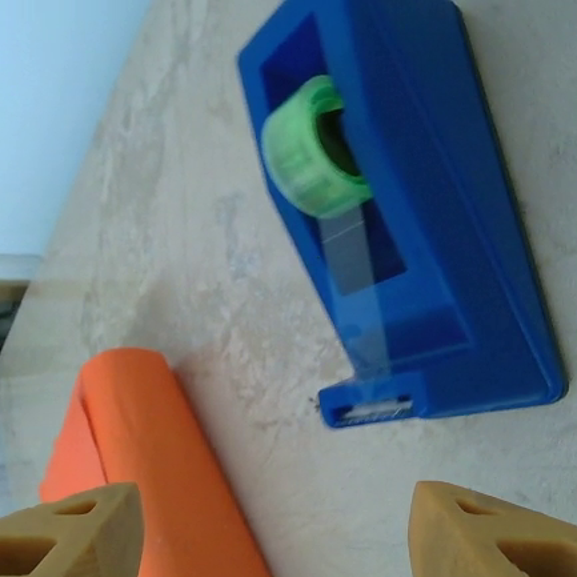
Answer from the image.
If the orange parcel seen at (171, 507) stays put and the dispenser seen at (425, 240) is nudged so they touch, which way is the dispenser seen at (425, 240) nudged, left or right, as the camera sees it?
left

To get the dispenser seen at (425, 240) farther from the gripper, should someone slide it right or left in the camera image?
right

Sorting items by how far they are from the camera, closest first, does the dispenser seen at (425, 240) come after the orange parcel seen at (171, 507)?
no

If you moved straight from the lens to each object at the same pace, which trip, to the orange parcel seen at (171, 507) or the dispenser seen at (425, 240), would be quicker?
the dispenser

